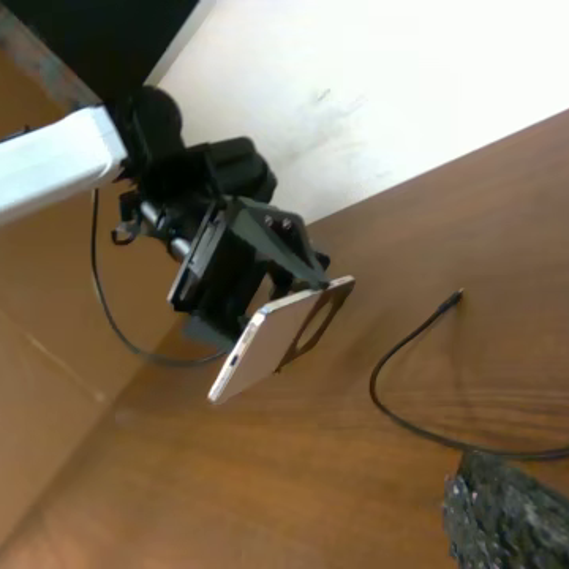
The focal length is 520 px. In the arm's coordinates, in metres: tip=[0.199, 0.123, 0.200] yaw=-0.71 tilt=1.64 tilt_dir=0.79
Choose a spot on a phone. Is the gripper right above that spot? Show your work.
Phone: pixel (288, 324)
Where the gripper would land: below the image
Offset right in the image ≈ -0.014 m
Offset up in the image ≈ 0.232 m
Image right, in the arm's axes = (cos(yaw), sin(yaw)) = (cos(-0.71), sin(-0.71)) = (0.758, -0.652)
Image up, in the arm's axes = (-sin(yaw), cos(yaw)) = (0.652, 0.758)
Move = offset right * image right + offset up * image up = -0.014 * (0.758, -0.652) + 0.232 * (0.652, 0.758) = (0.141, 0.185) m
Goal = tip + move = (0.199, 0.123) + (0.141, 0.185) = (0.340, 0.308) m
Length of the move = sqrt(0.141^2 + 0.185^2) = 0.233 m
Lined up (within 0.02 m)? 0.233 >= 0.02, so no
